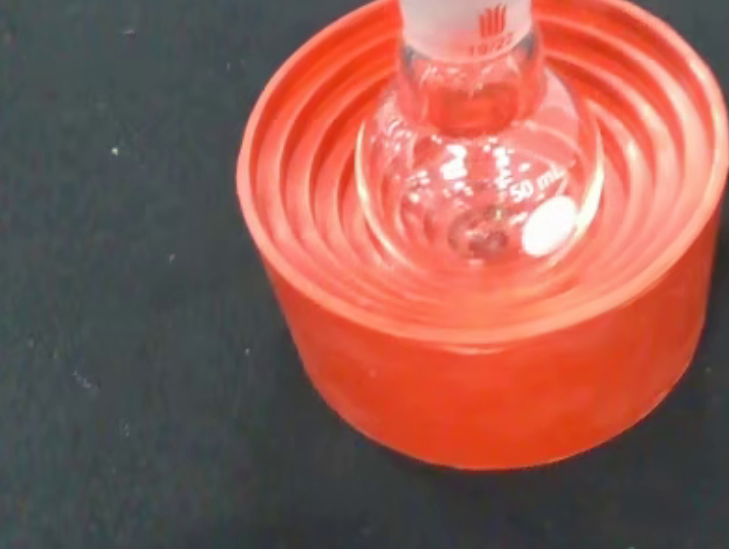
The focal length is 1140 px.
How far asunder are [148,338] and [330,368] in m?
0.06

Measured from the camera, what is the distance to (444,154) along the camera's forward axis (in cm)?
21.2

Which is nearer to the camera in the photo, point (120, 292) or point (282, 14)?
point (120, 292)

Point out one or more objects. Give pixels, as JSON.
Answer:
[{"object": "small clear round-bottom flask", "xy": [472, 139]}, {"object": "red ribbed ring stand", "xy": [489, 351]}]

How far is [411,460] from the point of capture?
23.7cm

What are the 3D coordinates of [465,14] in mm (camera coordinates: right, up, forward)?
(17, 43, 189)

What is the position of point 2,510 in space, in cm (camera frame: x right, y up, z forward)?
(-7.7, -5.0, 24.5)

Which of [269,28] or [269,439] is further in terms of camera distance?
[269,28]

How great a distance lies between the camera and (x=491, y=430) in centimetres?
21.9

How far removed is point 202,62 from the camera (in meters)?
0.32

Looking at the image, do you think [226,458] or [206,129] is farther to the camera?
[206,129]

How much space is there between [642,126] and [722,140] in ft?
0.07

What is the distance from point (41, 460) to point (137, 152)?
90mm

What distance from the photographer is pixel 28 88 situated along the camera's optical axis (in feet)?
1.06

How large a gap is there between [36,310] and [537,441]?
0.416 ft

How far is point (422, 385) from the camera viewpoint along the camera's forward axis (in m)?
0.21

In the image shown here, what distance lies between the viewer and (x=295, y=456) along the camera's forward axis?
0.24 meters

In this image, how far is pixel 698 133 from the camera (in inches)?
8.49
